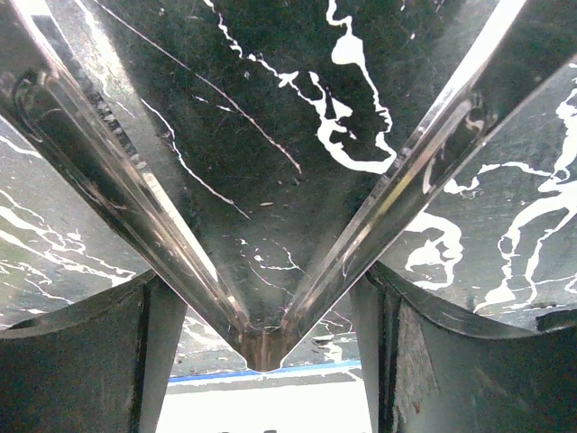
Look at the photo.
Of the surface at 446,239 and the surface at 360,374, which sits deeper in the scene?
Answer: The surface at 360,374, I'd say.
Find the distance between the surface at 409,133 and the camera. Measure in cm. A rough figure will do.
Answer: I'd say 10 centimeters.
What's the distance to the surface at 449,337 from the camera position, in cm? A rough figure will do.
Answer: 6 centimeters, roughly.
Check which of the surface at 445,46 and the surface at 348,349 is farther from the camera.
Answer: The surface at 348,349, I'd say.
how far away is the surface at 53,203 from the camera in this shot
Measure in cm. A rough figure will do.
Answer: It's roughly 12 centimeters from the lens.
